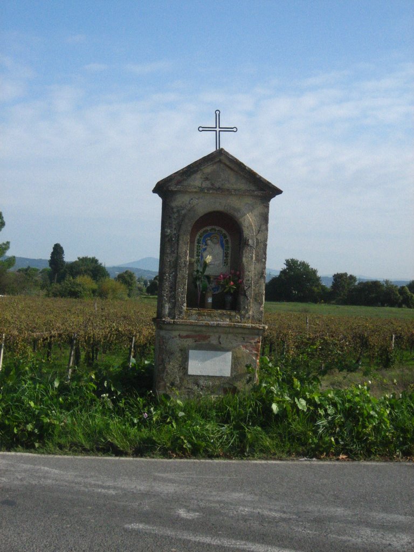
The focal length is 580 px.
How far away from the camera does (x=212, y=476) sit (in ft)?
17.4

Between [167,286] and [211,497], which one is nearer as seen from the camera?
[211,497]

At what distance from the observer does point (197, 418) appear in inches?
253

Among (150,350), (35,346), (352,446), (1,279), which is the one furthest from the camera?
(1,279)

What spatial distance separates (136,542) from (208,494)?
1.08 metres

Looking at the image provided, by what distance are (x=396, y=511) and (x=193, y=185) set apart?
4440 millimetres

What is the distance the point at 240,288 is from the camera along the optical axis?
7.49 meters

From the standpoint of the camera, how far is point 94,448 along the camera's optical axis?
5969mm

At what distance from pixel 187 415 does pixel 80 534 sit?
8.72ft

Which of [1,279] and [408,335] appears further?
[1,279]

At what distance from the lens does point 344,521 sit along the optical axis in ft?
14.3

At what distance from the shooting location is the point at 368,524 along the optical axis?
432 cm

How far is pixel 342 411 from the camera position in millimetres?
6422

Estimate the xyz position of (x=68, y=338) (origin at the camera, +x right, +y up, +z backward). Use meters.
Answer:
(-4.20, -1.91, -17.53)

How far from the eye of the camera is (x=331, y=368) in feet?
26.2

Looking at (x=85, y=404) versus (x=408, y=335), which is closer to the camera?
(x=85, y=404)

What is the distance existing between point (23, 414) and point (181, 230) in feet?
9.47

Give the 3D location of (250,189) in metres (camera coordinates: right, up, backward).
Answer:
(0.56, 1.11, -7.42)

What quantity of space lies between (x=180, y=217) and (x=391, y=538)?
454 centimetres

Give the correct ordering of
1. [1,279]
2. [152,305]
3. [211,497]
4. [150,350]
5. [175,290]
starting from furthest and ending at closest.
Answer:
1. [1,279]
2. [152,305]
3. [150,350]
4. [175,290]
5. [211,497]

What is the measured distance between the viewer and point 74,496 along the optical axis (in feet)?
15.4

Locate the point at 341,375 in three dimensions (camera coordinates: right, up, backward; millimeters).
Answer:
(3291, -2433, -14117)

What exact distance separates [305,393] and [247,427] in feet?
2.71
